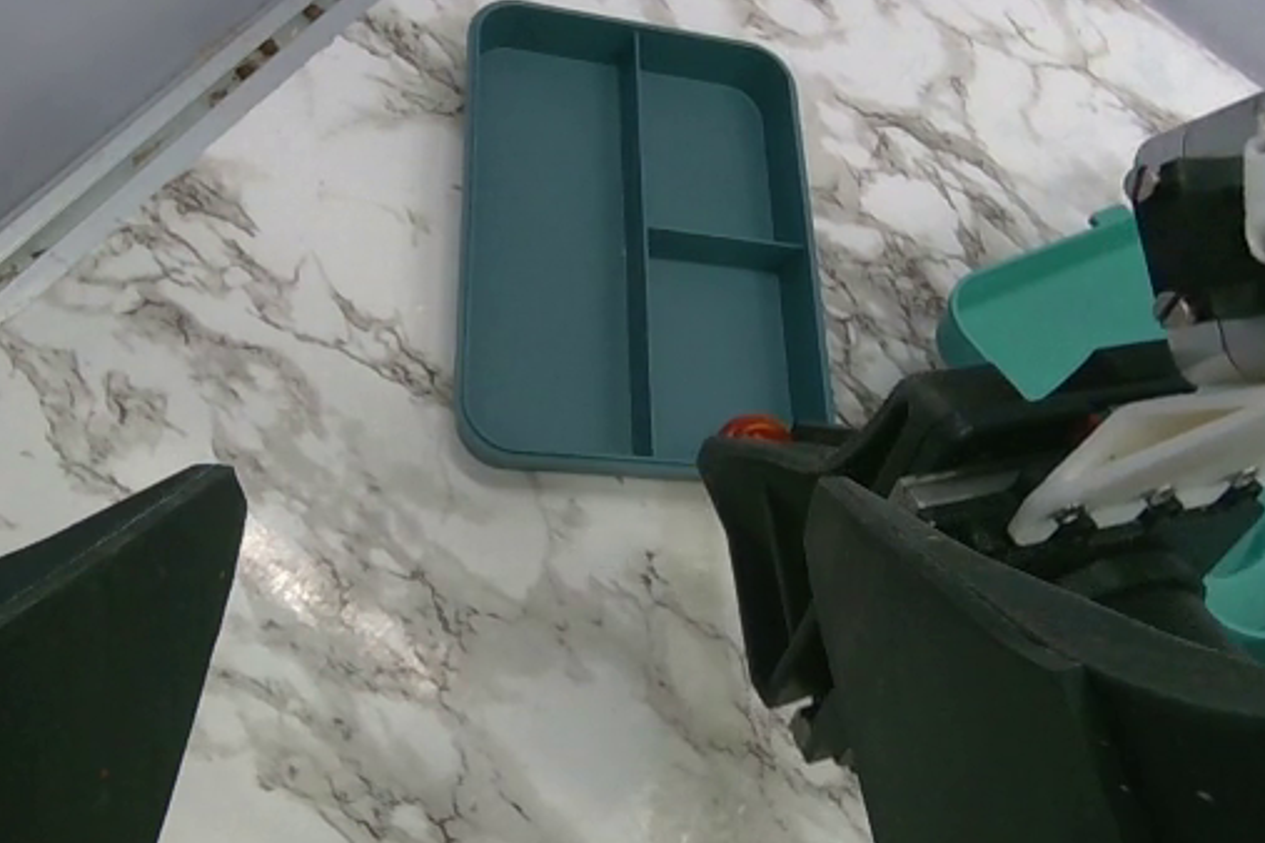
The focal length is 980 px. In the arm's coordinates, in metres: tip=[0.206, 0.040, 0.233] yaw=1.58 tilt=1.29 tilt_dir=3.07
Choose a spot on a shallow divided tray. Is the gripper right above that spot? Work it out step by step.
Shallow divided tray: at (639, 295)
Going straight down, the gripper lands at: (377, 670)
Error right in the picture ≈ 0.100 m
Error up in the picture ≈ 0.158 m
Picture right, in the arm's axes = (cos(yaw), sin(yaw)) = (cos(1.58), sin(1.58)) = (-0.009, 1.000)
Picture up, in the arm's axes = (-sin(yaw), cos(yaw)) = (-1.000, -0.009)
Move = error right × picture right + error up × picture up = 0.100 × (-0.009, 1.000) + 0.158 × (-1.000, -0.009) = (-0.159, 0.099) m
Target = tip + move = (0.206, 0.040) + (-0.159, 0.099) = (0.047, 0.139) m
Length of the move = √((-0.159)² + 0.099²) = 0.187 m
Lined up (within 0.02 m)? 0.187 ≥ 0.02, so no
